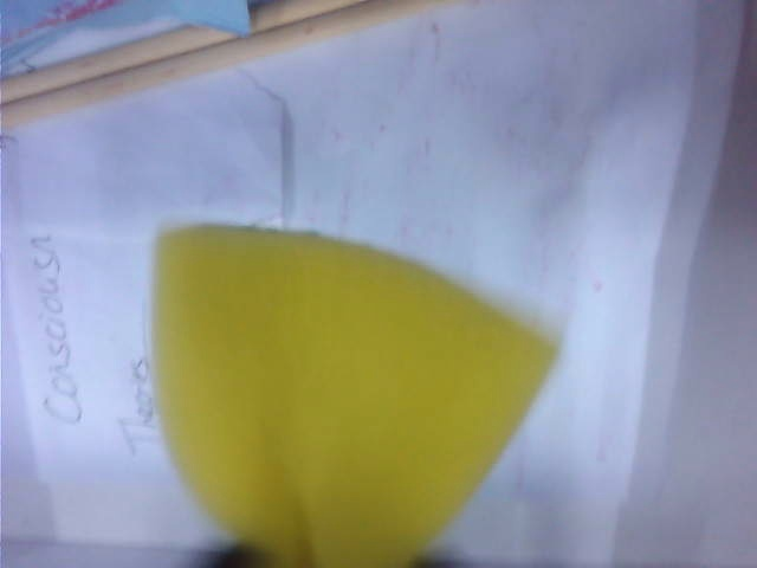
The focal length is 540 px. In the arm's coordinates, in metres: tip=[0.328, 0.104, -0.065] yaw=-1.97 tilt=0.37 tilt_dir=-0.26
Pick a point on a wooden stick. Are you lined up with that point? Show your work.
Wooden stick: at (266, 20)
Where the gripper would land: (373, 354)
Offset right in the picture ≈ -0.028 m
Offset up in the picture ≈ 0.095 m
Picture right, in the arm's axes = (cos(yaw), sin(yaw)) = (cos(-1.97), sin(-1.97)) = (-0.389, -0.921)
Picture up, in the arm's axes = (-sin(yaw), cos(yaw)) = (0.921, -0.389)
Move = offset right × picture right + offset up × picture up = -0.028 × (-0.389, -0.921) + 0.095 × (0.921, -0.389) = (0.098, -0.011) m
New position = tip + move = (0.328, 0.104) + (0.098, -0.011) = (0.426, 0.093) m
Distance to move = √(0.098² + (-0.011)²) = 0.099 m
Lined up (within 0.02 m)? 0.099 ≥ 0.02, so no
